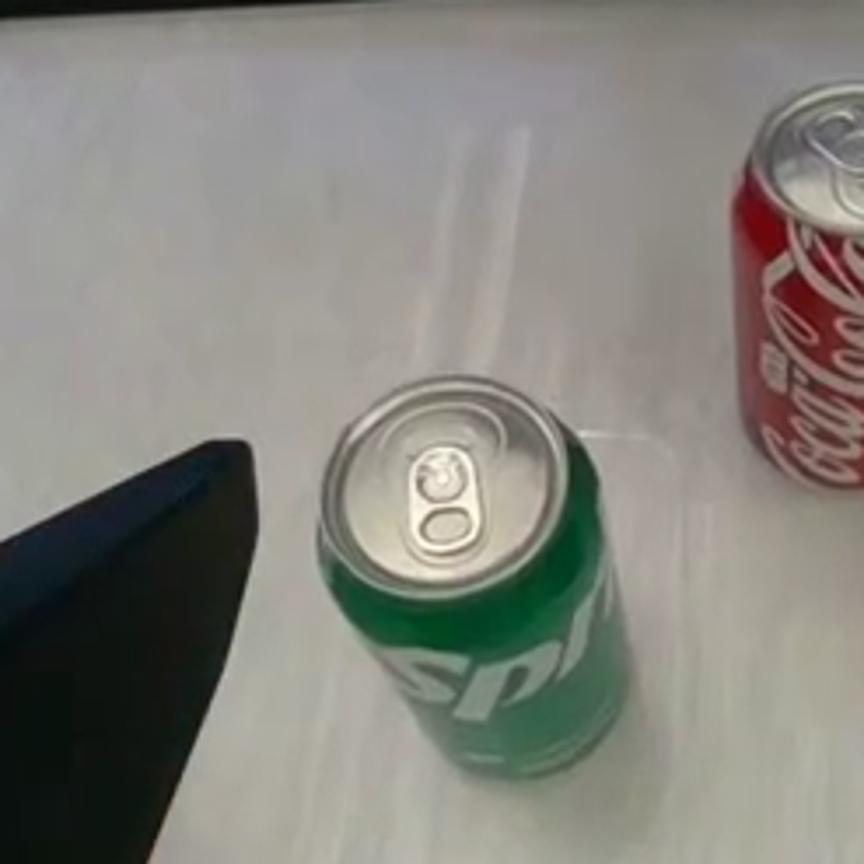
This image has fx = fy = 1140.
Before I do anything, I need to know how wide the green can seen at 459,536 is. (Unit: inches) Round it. 2 inches.
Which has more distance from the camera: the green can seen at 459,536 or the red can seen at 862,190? The red can.
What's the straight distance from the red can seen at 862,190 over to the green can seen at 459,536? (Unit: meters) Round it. 0.13 meters.
